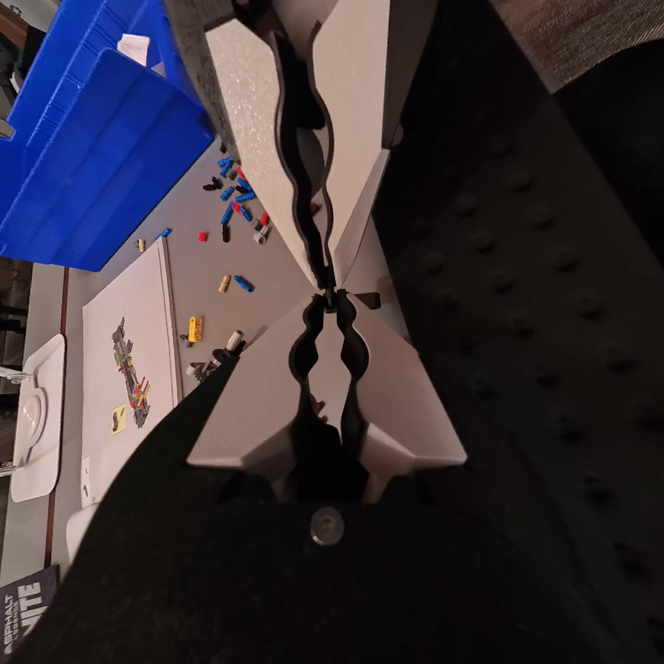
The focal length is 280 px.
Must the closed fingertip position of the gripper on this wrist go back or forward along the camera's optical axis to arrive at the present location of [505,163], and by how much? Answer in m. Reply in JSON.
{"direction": "back", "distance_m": 0.018}

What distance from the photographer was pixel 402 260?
0.510 feet

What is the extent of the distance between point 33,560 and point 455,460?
581mm

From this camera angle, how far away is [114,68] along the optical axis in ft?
0.722

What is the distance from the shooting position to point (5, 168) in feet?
1.219

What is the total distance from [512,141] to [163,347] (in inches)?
12.61

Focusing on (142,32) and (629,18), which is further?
(629,18)

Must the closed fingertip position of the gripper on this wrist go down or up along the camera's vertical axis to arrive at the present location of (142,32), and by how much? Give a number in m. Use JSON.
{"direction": "up", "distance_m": 0.350}

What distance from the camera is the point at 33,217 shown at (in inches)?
11.66

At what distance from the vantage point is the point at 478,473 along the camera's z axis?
0.203 feet

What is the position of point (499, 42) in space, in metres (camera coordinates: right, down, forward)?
(0.088, -0.152, 0.146)

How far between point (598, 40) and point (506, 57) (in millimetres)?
1041

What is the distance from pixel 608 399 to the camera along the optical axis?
0.342 ft

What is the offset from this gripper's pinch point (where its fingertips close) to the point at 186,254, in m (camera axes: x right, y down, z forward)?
(-0.154, -0.068, 0.143)

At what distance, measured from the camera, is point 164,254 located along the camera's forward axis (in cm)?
31.0

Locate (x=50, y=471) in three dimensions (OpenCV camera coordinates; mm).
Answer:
(-376, 186, 372)

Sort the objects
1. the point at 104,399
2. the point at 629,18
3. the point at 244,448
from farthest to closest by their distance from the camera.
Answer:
the point at 629,18
the point at 104,399
the point at 244,448

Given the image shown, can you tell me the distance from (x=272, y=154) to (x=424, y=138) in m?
0.097

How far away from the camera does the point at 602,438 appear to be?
10.3cm

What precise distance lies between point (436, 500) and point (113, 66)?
13.74 inches

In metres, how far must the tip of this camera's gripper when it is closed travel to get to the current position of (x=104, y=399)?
0.333

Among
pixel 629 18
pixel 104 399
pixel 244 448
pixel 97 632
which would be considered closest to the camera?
pixel 97 632

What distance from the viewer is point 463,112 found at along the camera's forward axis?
14.9 centimetres

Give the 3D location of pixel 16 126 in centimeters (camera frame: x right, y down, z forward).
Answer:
(-42.7, -27.8, 37.7)

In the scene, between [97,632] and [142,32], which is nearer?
[97,632]

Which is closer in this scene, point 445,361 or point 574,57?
point 445,361

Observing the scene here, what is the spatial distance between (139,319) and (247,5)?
30.9cm
